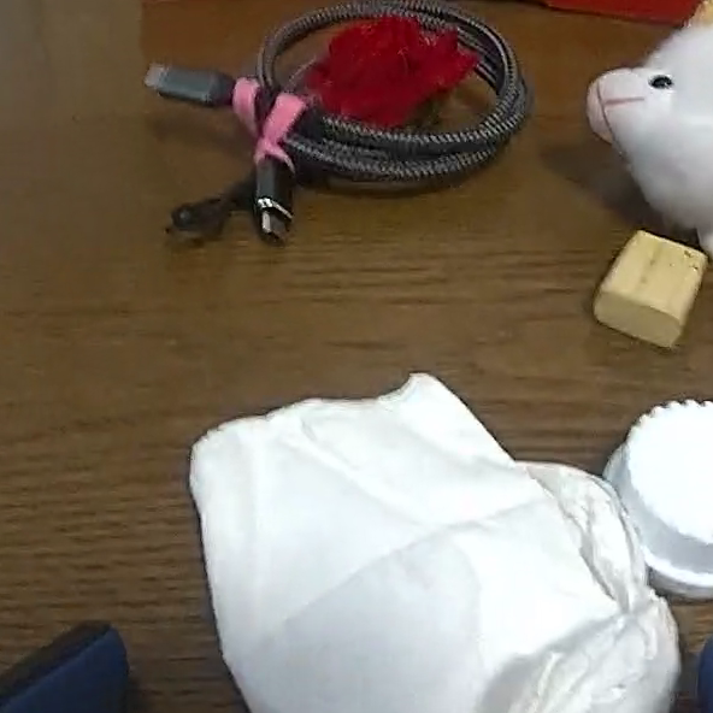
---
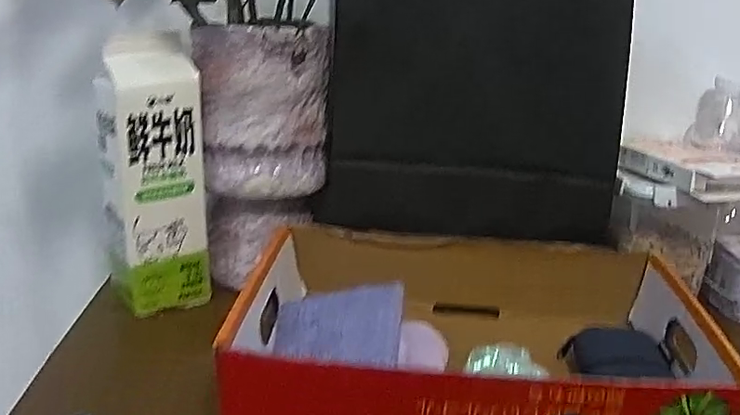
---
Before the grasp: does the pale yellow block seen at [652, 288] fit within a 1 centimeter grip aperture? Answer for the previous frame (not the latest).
no
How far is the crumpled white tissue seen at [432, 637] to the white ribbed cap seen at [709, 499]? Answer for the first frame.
The distance is about 6.4 centimeters.
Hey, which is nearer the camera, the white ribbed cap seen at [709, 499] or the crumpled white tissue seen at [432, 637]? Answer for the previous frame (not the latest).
It looks like the crumpled white tissue is nearer.
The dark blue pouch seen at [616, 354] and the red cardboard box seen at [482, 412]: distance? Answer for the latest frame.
Around 15.6 centimeters, point to point.
